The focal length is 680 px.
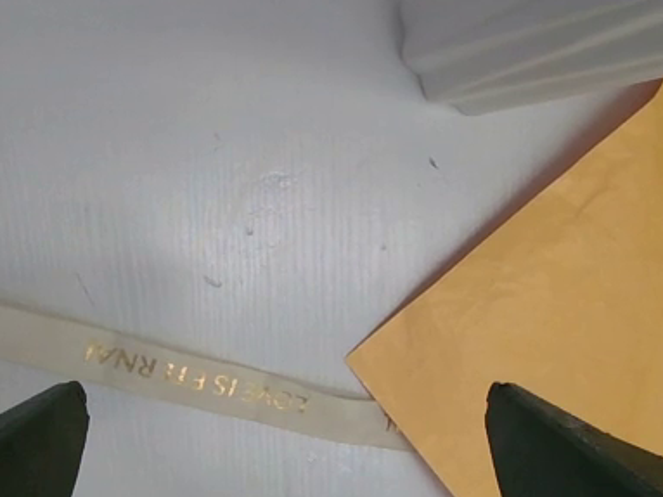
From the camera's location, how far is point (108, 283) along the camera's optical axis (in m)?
0.294

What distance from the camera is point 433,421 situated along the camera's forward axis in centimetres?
35.2

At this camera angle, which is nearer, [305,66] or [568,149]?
[305,66]

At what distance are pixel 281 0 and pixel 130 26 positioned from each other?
0.226ft

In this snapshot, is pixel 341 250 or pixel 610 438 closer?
pixel 610 438

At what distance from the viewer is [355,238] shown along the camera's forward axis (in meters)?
0.337

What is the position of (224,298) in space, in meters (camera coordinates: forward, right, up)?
(0.314, -0.050, -0.024)

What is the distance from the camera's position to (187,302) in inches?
12.11

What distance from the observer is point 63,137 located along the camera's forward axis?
285mm

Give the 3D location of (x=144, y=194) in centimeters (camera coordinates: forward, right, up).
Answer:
(29.8, -8.2, 2.3)

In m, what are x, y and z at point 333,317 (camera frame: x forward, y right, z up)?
(0.335, 0.001, -0.034)

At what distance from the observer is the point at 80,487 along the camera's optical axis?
0.959 ft

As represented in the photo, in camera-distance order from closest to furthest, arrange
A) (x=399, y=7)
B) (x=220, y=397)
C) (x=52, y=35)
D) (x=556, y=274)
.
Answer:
1. (x=52, y=35)
2. (x=220, y=397)
3. (x=399, y=7)
4. (x=556, y=274)

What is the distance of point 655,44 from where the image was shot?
0.756 feet

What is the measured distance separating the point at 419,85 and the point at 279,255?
109mm

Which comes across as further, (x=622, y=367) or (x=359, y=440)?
(x=622, y=367)

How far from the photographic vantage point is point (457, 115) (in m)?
0.354

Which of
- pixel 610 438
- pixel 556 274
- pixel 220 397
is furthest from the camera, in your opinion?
pixel 556 274

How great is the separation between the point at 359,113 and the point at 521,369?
162 mm

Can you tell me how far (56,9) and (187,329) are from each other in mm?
145

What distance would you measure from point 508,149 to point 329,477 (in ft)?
0.633

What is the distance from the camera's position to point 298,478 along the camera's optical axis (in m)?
0.332

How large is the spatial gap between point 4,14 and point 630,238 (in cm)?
33.4
